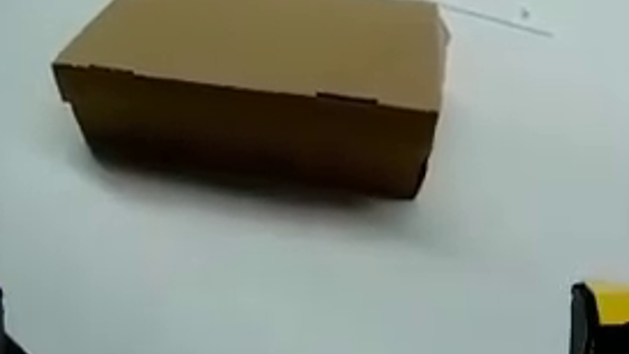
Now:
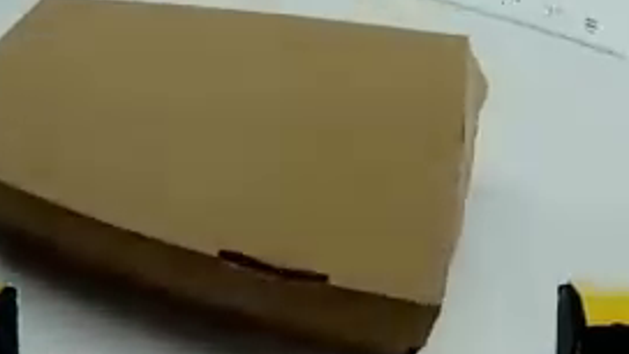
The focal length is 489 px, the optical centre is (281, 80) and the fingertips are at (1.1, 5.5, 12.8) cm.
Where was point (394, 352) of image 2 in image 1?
[405, 185]
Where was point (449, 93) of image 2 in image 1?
[426, 26]
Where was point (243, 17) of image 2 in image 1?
out of view
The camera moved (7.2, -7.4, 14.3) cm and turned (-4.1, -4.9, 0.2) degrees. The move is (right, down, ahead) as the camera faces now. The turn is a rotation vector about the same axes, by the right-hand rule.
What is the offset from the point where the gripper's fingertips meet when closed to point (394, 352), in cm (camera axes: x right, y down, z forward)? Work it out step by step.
Match in image 1: (405, 185)
Lens distortion: too large to triangulate
Depth ≈ 19.4 cm
Right of the camera ≈ 5.1 cm
Down from the camera ≈ 12.5 cm
Offset = (right, down, depth) - fingertips = (5.1, 12.5, 19.4) - (1.1, 5.5, 12.8) = (4.0, 7.0, 6.6) cm
Between the fingers? no
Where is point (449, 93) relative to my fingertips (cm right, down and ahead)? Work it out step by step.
Match in image 1: (426, 26)
Lens distortion: small
Without the rotation = (426, 26) rotated by (4.1, 4.9, -0.2) degrees = (474, -13)
Parallax in y = -13 - 93 = -106 px
Pixels from centre = -13 - 80 = -93 px
Depth = (focal length × move down - pixels from centre × move ahead) / parallax = (489 × (-7.4) - (-93) × 14.3) / (-106) = (-3618.6 - (-1329.9)) / (-106) = -2288.7 / (-106) = 21.6 cm
Right of the camera ≈ 7.7 cm
Down from the camera ≈ 0.6 cm
Offset = (right, down, depth) - fingertips = (7.7, 0.6, 21.6) - (1.1, 5.5, 12.8) = (6.6, -4.9, 8.8) cm
Between the fingers? no
